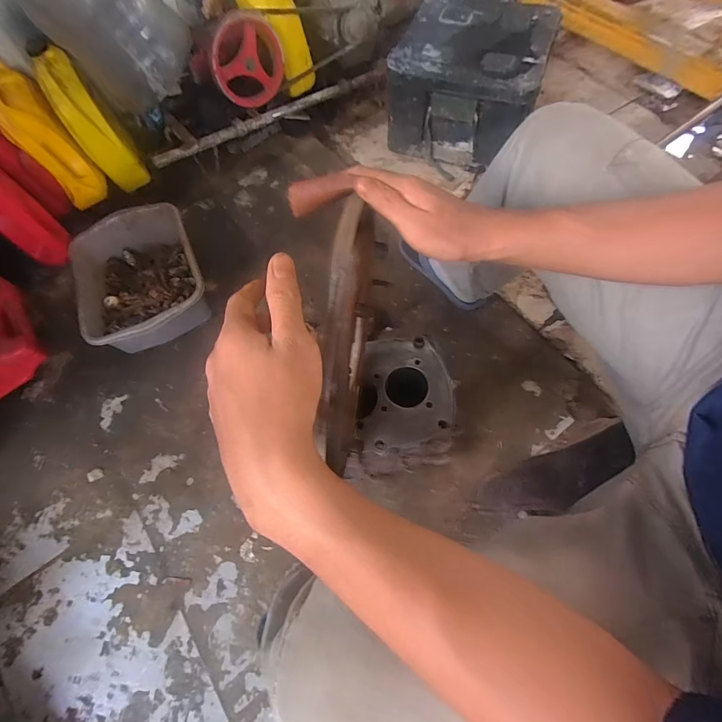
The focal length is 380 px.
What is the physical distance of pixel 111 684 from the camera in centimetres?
62.6

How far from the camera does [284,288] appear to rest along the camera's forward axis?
229 mm

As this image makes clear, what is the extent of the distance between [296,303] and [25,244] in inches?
42.29

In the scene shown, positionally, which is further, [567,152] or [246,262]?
[246,262]

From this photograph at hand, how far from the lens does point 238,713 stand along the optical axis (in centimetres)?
60.6

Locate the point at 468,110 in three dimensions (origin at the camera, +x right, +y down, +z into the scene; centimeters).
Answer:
(27.7, -64.4, 98.9)

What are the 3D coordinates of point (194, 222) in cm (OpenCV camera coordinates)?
(-46.1, -38.4, 106.4)

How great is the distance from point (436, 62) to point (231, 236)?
690 millimetres

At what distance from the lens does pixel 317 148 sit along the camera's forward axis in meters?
1.136

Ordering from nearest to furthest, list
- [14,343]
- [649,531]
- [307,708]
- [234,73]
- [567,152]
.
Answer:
[307,708], [649,531], [567,152], [14,343], [234,73]

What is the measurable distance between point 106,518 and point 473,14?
150.3 cm

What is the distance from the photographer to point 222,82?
0.949 metres

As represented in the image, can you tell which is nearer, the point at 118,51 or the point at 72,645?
the point at 72,645

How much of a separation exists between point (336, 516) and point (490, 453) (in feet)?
2.077

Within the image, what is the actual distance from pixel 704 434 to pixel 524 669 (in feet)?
0.788

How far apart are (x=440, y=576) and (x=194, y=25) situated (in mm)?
1339

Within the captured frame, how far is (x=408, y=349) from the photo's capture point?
58.0 centimetres

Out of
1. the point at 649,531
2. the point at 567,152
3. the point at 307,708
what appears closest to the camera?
the point at 307,708

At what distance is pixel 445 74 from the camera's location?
3.098 ft

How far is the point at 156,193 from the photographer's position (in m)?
1.111

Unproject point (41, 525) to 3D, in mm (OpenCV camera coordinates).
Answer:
(-613, 315, 737)

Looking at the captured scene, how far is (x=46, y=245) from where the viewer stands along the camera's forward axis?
95.1cm
